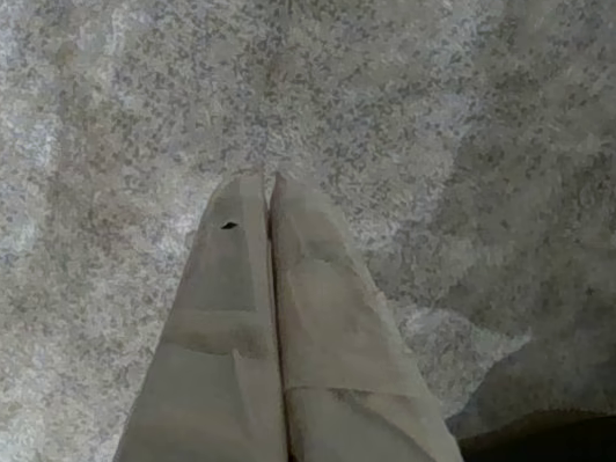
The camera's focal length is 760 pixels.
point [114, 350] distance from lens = 47.5 centimetres.
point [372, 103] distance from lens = 42.9 centimetres.
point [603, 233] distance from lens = 47.2 centimetres.
